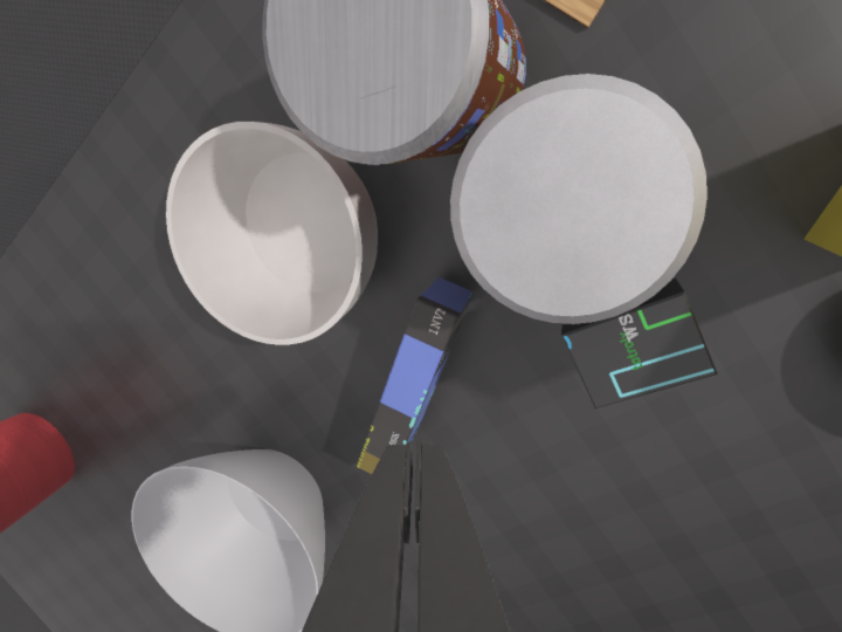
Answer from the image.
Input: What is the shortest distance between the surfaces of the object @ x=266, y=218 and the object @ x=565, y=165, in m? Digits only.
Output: 0.058
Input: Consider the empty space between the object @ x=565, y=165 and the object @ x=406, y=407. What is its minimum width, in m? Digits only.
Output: 0.041
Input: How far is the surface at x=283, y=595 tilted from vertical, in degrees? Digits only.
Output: 25
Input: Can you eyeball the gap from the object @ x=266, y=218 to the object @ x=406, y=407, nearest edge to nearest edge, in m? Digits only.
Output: 0.028
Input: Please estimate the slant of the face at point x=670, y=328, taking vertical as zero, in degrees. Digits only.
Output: 90
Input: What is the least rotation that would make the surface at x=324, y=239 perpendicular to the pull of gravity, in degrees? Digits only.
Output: 0
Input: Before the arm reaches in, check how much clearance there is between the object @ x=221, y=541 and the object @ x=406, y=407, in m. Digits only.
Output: 0.050
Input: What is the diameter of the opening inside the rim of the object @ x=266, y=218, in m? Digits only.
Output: 0.106
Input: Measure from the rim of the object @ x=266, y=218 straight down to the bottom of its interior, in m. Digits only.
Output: 0.047
